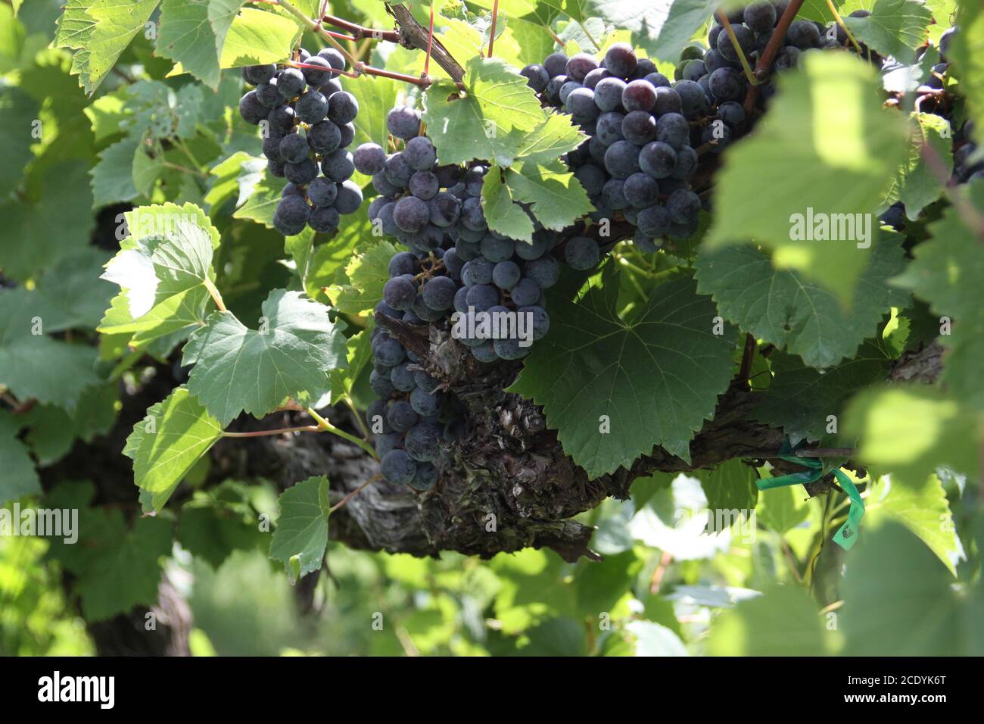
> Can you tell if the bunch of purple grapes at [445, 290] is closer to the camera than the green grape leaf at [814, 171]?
No.
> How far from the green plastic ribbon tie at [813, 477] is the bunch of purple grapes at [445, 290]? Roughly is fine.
~21 cm.
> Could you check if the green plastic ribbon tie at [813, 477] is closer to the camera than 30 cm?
No.
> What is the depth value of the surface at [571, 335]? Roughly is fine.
~69 cm.
